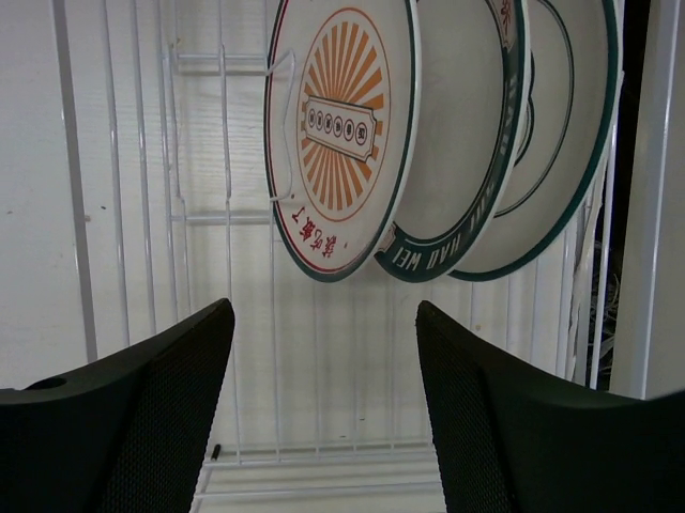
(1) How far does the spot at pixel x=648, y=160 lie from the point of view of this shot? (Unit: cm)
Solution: 33.9 cm
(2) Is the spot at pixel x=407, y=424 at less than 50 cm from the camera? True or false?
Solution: true
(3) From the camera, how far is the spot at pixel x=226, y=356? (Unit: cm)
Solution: 13.9 cm
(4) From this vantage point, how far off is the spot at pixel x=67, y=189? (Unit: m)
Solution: 0.313 m
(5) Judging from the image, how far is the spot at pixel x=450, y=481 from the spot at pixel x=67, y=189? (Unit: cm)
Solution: 33.3 cm
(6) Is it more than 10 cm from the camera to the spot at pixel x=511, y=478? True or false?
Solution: false
